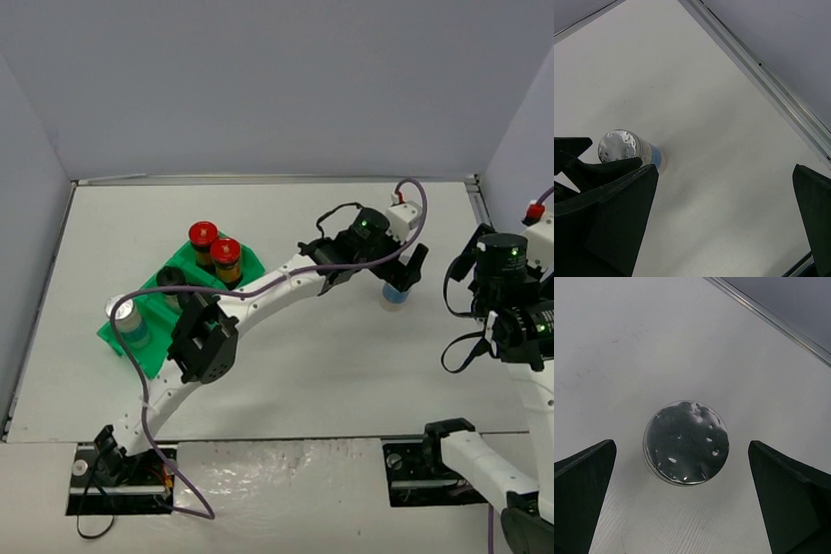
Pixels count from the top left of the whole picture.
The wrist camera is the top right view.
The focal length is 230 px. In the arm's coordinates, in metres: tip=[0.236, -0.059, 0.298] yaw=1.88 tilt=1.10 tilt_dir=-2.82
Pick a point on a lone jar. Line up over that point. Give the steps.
Lone jar: pixel (619, 146)
Going straight down, the gripper lands at: (730, 185)
Offset right in the image: about -0.151 m
Offset up in the image: about 0.047 m
Image right, in the arm's axes = (cos(yaw), sin(yaw)) = (cos(1.88), sin(1.88)) = (-0.304, 0.953)
Image up, in the arm's axes = (-sin(yaw), cos(yaw)) = (-0.953, -0.304)
Move = offset right * image right + offset up * image up = -0.151 * (-0.304, 0.953) + 0.047 * (-0.953, -0.304) = (0.001, -0.158) m
Target = tip + move = (0.236, -0.059) + (0.001, -0.158) = (0.237, -0.217) m
Length of the move = sqrt(0.001^2 + (-0.158)^2) = 0.158 m
Lined up to begin with (within 0.02 m)? 0.158 >= 0.02, so no
